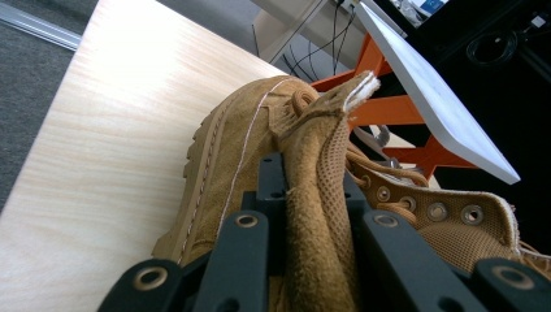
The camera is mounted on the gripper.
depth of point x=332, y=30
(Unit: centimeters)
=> 163.1 centimeters.
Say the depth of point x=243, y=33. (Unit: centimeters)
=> 195.4 centimeters.
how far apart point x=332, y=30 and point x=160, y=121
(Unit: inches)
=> 62.4 inches.
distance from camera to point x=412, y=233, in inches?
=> 2.5 inches.
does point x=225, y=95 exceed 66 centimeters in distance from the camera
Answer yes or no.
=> No.
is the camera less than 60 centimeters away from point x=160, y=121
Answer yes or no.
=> Yes.
